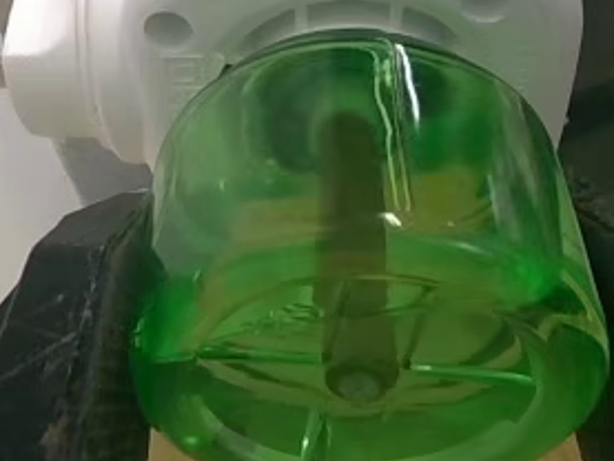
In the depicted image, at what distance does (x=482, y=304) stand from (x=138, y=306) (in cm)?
3.0

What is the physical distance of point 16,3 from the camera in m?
0.110

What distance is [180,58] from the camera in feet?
0.315

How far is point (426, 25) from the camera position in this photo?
0.093 meters

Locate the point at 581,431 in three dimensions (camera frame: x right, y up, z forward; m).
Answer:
(0.027, -0.019, 0.088)

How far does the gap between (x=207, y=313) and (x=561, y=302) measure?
0.095 feet

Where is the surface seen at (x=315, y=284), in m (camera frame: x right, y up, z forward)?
(0.001, -0.004, 0.071)

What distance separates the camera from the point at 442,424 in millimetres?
82

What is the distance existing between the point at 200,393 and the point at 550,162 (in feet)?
0.127

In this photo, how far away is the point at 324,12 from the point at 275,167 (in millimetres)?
24

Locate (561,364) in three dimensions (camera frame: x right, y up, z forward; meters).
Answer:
(0.022, -0.011, 0.076)

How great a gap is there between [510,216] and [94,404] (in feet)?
0.121

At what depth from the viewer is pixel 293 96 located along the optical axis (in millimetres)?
79

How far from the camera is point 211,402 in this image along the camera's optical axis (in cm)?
7.9

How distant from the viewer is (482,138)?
7.9cm

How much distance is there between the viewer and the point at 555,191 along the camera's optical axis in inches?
3.15

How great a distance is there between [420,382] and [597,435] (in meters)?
0.019

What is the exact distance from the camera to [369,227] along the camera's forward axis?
2.82 inches
